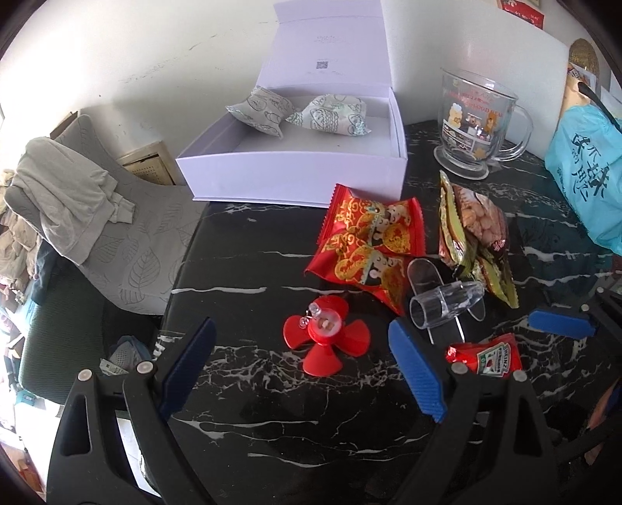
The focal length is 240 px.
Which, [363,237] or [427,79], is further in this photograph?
[427,79]

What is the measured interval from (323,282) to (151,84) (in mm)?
808

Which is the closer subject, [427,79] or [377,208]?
[377,208]

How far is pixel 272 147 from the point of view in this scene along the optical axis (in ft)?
0.974

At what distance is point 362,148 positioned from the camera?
0.270 metres

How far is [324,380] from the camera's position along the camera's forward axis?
0.133 metres

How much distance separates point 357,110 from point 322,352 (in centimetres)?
28.2

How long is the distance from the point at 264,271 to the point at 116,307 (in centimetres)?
83.5

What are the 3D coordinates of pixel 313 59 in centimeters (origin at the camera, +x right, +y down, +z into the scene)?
(1.6, -32.2, 31.0)

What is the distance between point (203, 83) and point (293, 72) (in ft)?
1.295

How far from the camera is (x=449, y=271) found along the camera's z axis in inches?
6.43

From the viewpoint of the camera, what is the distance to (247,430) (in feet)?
0.381

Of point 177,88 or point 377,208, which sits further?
point 177,88

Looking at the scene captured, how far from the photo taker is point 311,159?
18.1cm

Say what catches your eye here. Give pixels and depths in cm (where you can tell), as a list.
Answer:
- open white box (295,179): 20.2 cm
- red ketchup sachet (485,356): 10.8 cm
- blue plastic bag (586,175)
- glass mug (474,120)
- white board (485,65)
- red propeller toy (324,333): 12.4 cm

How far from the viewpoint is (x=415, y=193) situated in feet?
0.718

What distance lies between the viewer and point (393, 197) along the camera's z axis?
0.190 metres

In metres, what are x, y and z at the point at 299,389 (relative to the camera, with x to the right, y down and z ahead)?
(-0.003, 0.088, 0.131)
